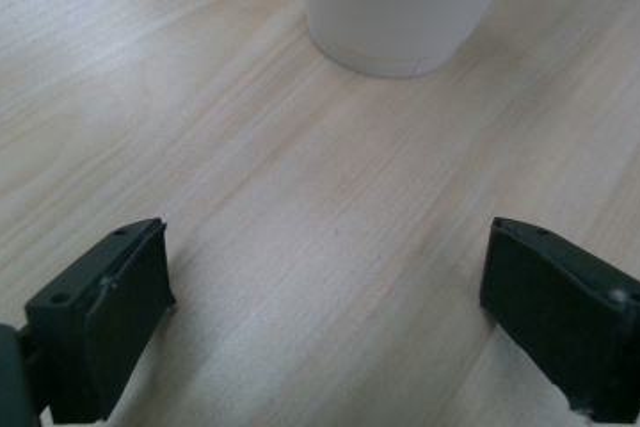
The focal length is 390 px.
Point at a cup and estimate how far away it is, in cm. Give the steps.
Pixel: (388, 38)
Edges: (313, 38), (464, 38)
Span in pixels = 464 − 313 = 151 px
Physical span ≈ 5.1 cm
Distance = focal length × physical span / span in pixels = 390 × 5.1 / 151 = 13.2 cm
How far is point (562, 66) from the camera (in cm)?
14.1
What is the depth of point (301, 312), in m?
0.10
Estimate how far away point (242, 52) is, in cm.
14.3
